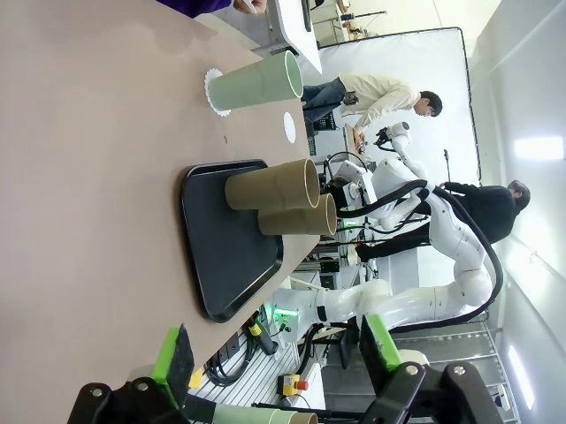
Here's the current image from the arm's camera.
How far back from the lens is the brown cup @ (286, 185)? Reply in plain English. Looking through the camera, the brown cup @ (286, 185) is about 520 millimetres away.
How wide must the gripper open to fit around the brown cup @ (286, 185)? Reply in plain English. Width-wise, the brown cup @ (286, 185) comes in at 73 millimetres.
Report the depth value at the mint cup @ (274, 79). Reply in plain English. In this image, the depth of the mint cup @ (274, 79) is roughly 497 millimetres.
